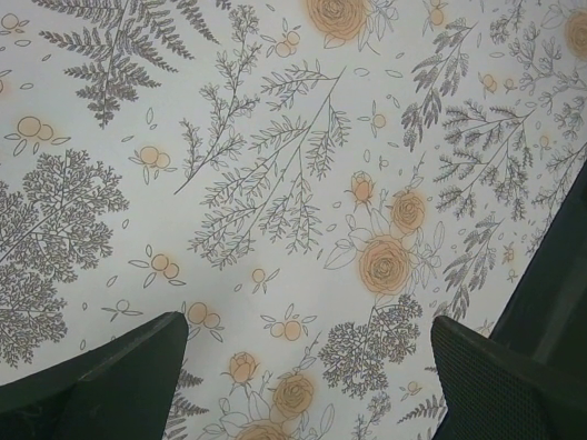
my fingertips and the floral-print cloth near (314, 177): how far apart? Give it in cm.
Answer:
15.2cm
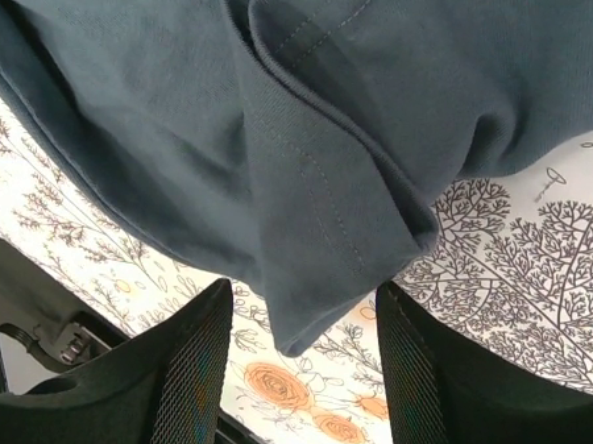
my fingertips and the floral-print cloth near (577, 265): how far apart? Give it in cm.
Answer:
8.3cm
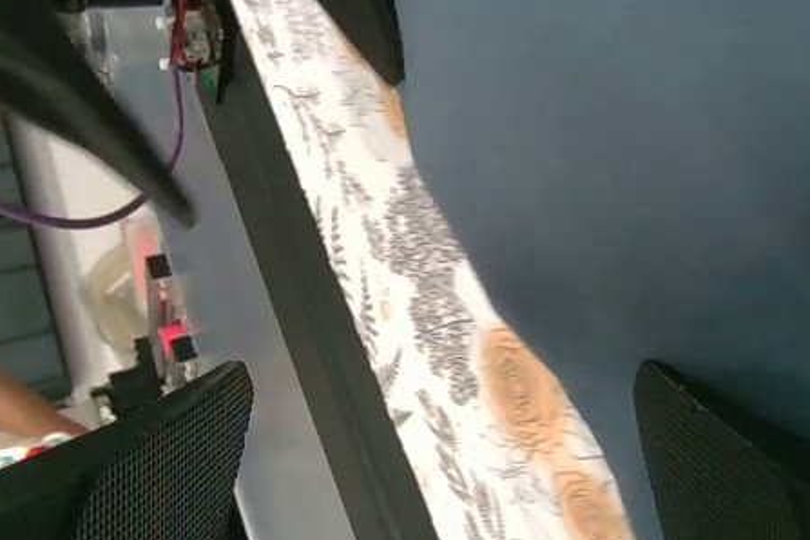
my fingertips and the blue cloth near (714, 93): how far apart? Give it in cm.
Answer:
7.6cm
